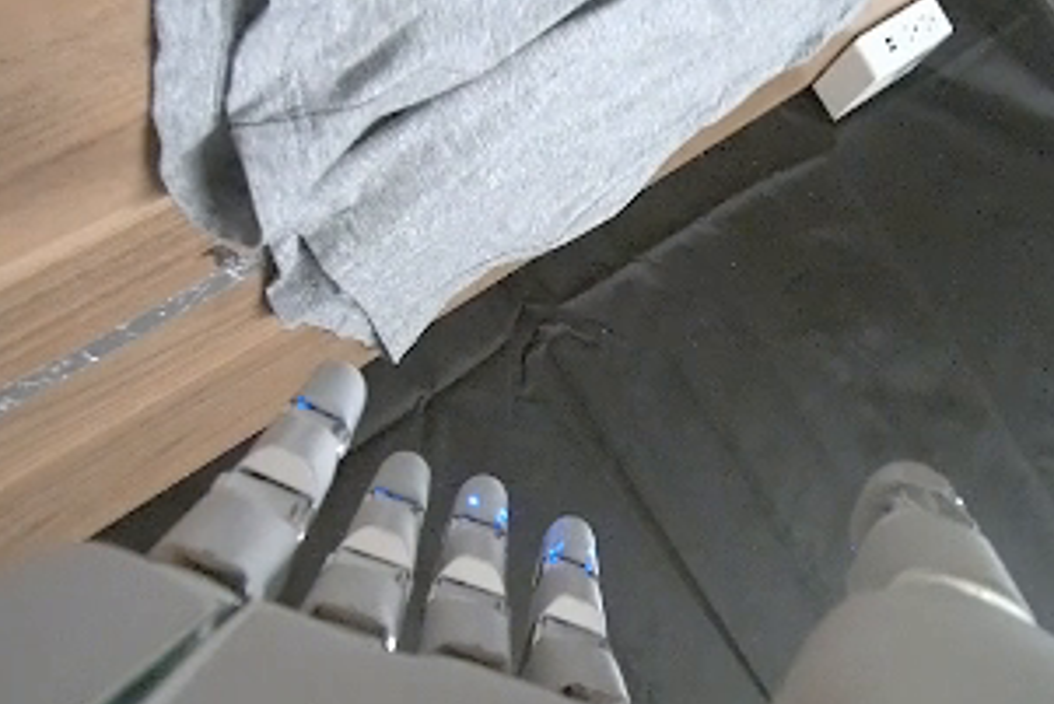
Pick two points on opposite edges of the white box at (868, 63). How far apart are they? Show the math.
True size ≈ 15.7 cm
Edge pixels: (820, 96), (943, 14)
Apparent size = √((943 - 820)² + (96 - 14)²) = 148 px
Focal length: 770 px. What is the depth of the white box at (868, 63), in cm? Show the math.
Distance from the camera = focal length · true size / apparent size = 770 · 15.7 / 148 = 81.7 cm
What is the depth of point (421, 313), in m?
0.546
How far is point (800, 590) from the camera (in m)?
0.694
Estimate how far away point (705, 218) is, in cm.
75.8
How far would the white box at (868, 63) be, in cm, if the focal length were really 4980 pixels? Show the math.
Distance from the camera = focal length · true size / apparent size = 4980 · 15.7 / 148 = 528.3 cm
